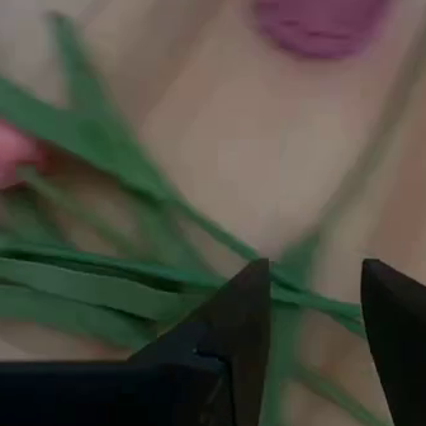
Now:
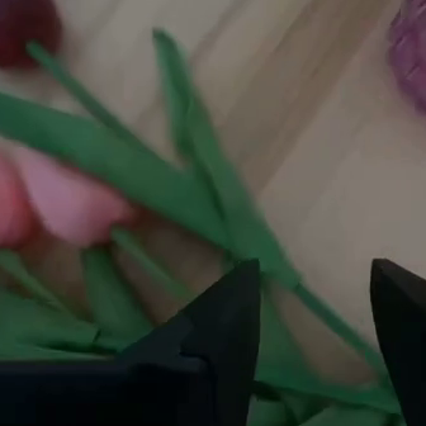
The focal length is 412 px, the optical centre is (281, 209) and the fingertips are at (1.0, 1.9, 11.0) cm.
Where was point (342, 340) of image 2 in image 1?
[227, 247]
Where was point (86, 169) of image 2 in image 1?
out of view
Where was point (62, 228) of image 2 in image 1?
out of view
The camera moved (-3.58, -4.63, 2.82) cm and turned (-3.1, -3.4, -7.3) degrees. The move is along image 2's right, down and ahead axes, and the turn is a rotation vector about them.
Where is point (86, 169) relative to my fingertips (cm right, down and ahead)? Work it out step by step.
In image 1: out of view, so can't triangulate
Depth: about 12.4 cm
Right of the camera = (x - centre x) * depth / focal length = (86 - 281) * 12.4 / 412 = -5.9 cm
Down from the camera = (y - centre y) * depth / focal length = (169 - 209) * 12.4 / 412 = -1.2 cm
From the fingertips = (right, down, depth) - fingertips = (-5.9, -1.2, 12.4) - (1.0, 1.9, 11.0) = (-6.9, -3.1, 1.4) cm
Would closing now pinch that exact spot? no
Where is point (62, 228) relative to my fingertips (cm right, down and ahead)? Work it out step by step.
In image 1: out of view, so can't triangulate
Depth: about 12.2 cm
Right of the camera = (x - centre x) * depth / focal length = (62 - 281) * 12.2 / 412 = -6.5 cm
Down from the camera = (y - centre y) * depth / focal length = (228 - 209) * 12.2 / 412 = 0.6 cm
From the fingertips = (right, down, depth) - fingertips = (-6.5, 0.6, 12.2) - (1.0, 1.9, 11.0) = (-7.5, -1.3, 1.2) cm
Would closing now pinch that exact spot? no
